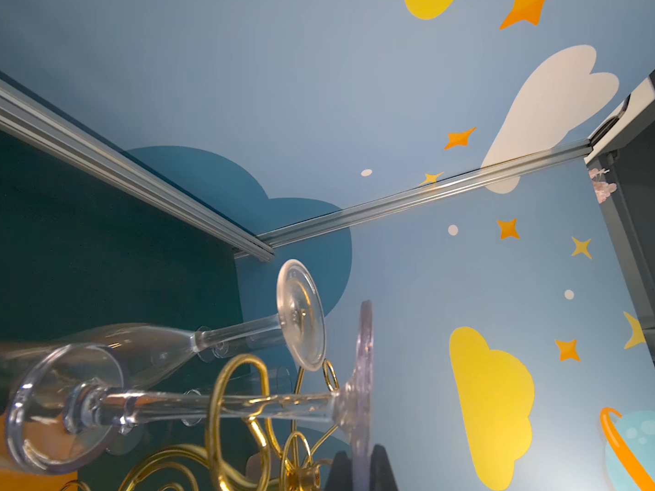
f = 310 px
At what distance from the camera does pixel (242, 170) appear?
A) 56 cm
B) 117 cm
A

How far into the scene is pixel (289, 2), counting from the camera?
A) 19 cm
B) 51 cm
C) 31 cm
C

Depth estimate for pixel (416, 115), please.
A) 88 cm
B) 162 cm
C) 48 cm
C

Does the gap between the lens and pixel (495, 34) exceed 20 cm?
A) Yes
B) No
A

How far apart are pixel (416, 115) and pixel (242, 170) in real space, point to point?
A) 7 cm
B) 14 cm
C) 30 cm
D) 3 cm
C

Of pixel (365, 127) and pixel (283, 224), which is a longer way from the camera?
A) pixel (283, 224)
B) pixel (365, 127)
A

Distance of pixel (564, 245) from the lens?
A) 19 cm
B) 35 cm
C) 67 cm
C

